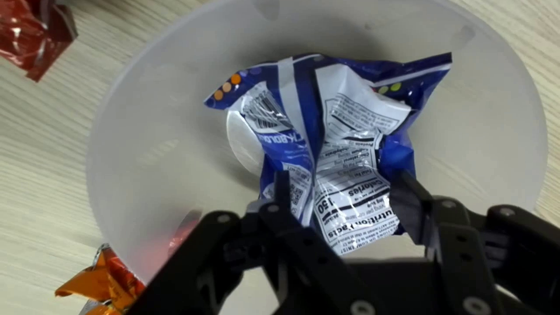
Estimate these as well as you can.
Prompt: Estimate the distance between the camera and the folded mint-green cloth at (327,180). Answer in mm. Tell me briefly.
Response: There isn't a folded mint-green cloth in this view.

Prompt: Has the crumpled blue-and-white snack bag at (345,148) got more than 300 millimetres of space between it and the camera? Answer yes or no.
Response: no

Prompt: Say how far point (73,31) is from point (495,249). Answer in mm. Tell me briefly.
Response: About 192 millimetres, straight-line.

